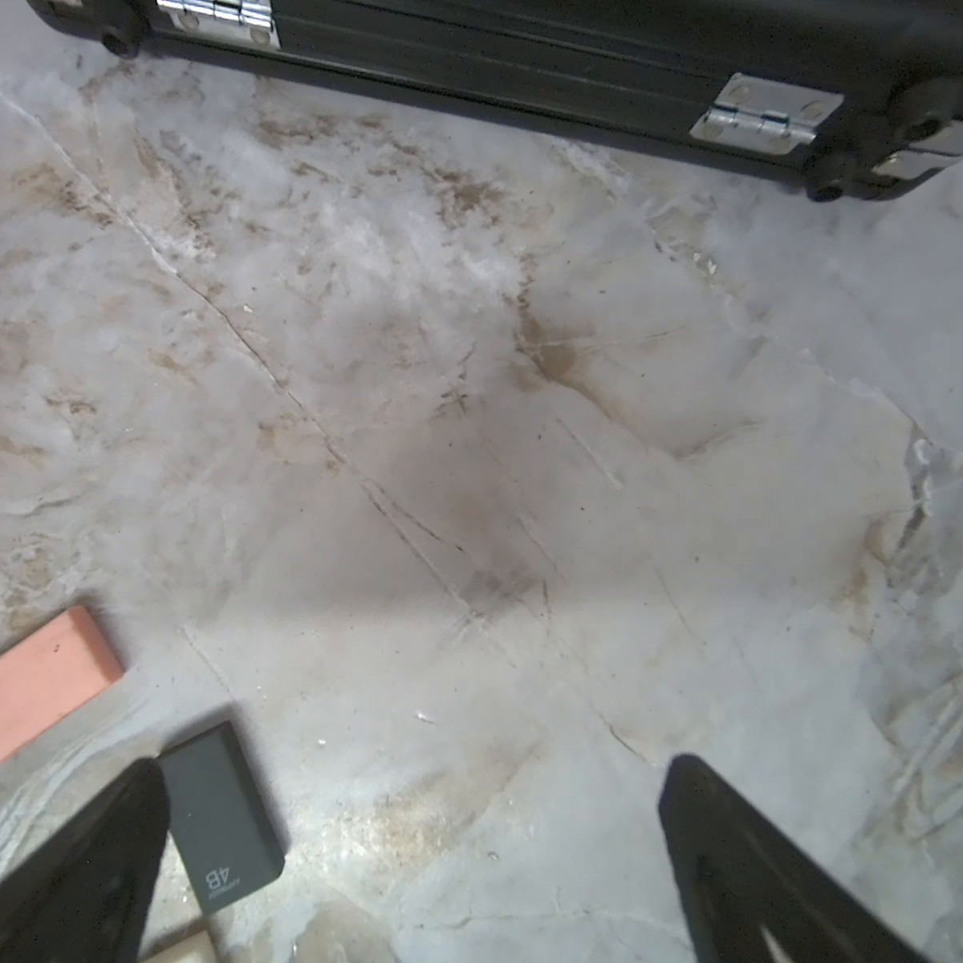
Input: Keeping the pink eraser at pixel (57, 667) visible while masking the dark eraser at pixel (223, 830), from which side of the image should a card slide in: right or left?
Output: right
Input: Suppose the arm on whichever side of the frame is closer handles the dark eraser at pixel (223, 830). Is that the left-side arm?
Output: yes
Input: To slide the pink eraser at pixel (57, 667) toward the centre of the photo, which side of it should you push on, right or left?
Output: left
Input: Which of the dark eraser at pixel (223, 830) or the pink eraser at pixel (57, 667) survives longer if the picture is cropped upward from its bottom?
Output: the pink eraser
